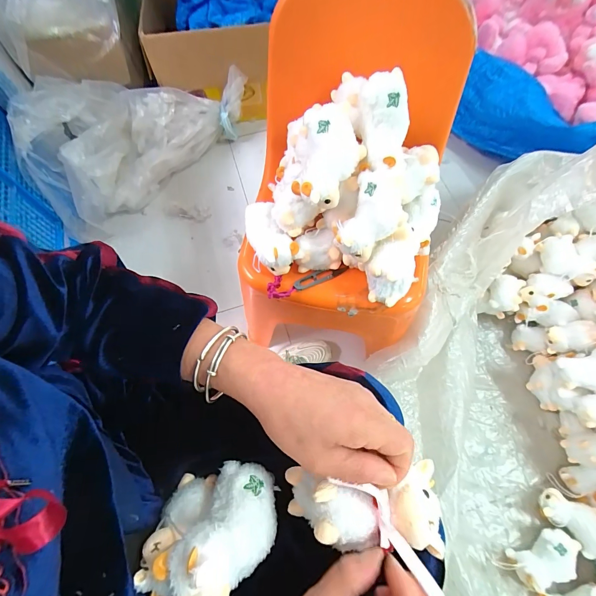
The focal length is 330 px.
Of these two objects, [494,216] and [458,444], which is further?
[494,216]

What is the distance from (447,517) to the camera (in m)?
0.544

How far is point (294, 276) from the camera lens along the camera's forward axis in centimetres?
54.4

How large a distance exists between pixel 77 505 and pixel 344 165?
1.487 ft

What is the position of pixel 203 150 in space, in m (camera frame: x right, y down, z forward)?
(-0.287, -0.448, 0.989)

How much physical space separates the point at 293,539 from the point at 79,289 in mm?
299

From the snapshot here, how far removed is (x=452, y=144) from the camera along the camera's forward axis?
99.8 centimetres

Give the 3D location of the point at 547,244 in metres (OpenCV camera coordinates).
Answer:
(0.556, -0.120, 0.726)

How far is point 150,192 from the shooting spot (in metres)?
0.985

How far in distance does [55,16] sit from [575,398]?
145.6 cm

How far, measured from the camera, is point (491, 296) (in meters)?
0.756

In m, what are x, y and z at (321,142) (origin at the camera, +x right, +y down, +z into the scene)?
(0.031, -0.203, 0.424)

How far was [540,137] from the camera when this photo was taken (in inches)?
33.15

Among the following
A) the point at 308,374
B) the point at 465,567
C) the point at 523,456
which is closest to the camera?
the point at 308,374

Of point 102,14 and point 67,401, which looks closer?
point 67,401

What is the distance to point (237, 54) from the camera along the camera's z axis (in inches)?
35.83

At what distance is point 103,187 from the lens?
0.850 m

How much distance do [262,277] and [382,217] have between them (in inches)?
8.51

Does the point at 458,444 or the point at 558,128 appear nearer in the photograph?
the point at 458,444

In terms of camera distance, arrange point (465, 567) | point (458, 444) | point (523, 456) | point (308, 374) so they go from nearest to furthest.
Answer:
point (308, 374) < point (458, 444) < point (465, 567) < point (523, 456)

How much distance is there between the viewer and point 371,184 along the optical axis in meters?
0.421

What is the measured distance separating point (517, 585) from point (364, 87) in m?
0.930

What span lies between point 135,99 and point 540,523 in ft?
4.483
